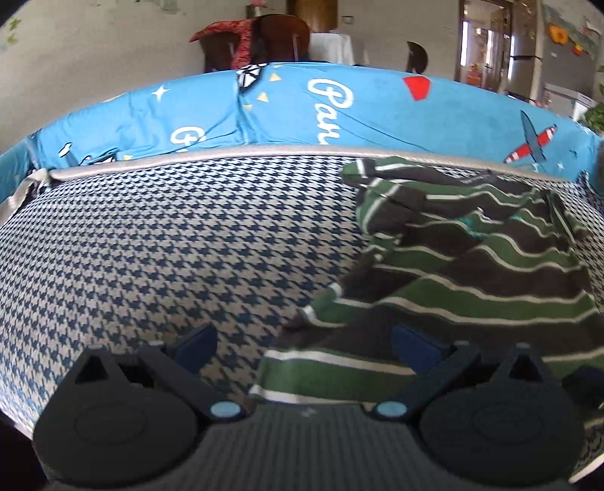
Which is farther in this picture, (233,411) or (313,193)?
(313,193)

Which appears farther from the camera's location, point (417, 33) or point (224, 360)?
point (417, 33)

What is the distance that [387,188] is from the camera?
12.89 inches

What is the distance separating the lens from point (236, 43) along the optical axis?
1257mm

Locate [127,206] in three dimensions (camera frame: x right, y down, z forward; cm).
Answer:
(-30.1, -9.1, 39.2)

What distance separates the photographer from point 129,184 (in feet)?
1.48

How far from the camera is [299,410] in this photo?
0.200 ft

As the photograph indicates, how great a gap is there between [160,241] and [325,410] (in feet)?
1.09

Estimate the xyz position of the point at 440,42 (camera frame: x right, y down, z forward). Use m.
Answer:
(1.811, -2.994, 2.664)

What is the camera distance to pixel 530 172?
0.47 metres

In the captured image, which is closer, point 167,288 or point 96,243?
point 167,288

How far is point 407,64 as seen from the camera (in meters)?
2.00

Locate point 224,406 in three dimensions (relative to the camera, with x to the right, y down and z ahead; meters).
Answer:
(-0.021, 0.036, 0.061)

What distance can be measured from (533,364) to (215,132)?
0.58 metres

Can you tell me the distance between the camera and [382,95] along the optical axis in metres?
0.46

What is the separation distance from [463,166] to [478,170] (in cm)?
3.6

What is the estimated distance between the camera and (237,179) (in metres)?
0.42

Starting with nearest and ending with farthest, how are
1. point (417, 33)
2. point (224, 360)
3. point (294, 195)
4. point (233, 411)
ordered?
point (233, 411) → point (224, 360) → point (294, 195) → point (417, 33)

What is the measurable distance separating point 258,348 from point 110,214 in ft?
1.19

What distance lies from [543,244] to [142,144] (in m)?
0.76

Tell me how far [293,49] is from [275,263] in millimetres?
1487

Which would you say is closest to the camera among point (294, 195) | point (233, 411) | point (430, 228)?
point (233, 411)

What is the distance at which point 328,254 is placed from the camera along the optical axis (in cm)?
30.3
